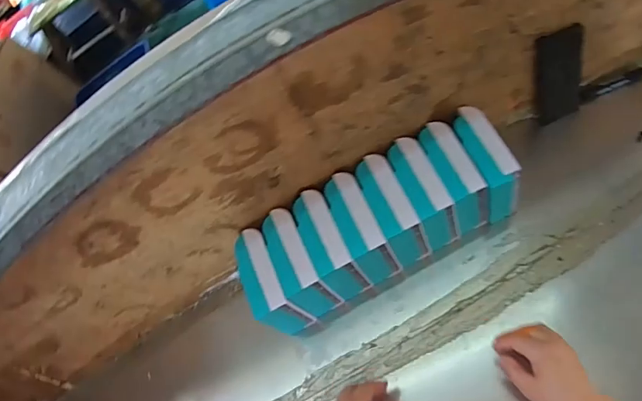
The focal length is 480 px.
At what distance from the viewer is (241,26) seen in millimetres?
389

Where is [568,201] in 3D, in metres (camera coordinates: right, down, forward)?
(0.339, -0.006, 0.596)

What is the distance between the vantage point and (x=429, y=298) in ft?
1.94

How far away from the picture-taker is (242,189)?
56.1 centimetres

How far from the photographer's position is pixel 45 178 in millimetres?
402

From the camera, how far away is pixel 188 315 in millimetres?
716

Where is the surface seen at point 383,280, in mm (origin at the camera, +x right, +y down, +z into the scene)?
(83, 107, 624)

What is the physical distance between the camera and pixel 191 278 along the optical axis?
2.124 feet

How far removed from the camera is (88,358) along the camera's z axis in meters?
0.68

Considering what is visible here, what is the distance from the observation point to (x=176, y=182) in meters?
0.50

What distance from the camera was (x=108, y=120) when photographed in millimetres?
396

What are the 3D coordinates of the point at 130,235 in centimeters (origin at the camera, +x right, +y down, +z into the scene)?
(-22.7, 3.3, 53.0)
